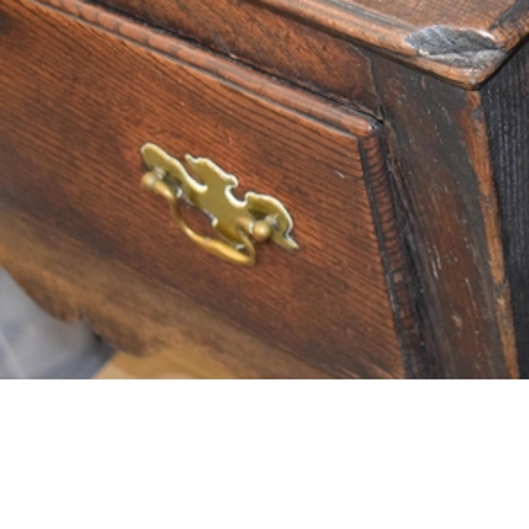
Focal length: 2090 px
<question>How far into the scene is the brass drawer handle seen at (218, 207), counting from the camera, in inches?</question>
<answer>45.9 inches.</answer>
<question>Depth order question: does the spot at (512, 102) come after the spot at (27, 139) going away from the camera?</question>
<answer>No.</answer>
<question>how far between the spot at (79, 47) and the brass drawer handle seen at (218, 207)
(Unit: inches)</question>
<answer>4.6 inches.</answer>
<question>At what distance from the camera does the spot at (79, 47) appear, in inches?</question>
<answer>45.9 inches.</answer>
<question>How much distance separates the camera from the spot at (485, 218), in inches?</question>
<answer>42.2 inches.</answer>
<question>The spot at (512, 102) from the spot at (27, 139), distance, in inches?</question>
<answer>14.2 inches.</answer>
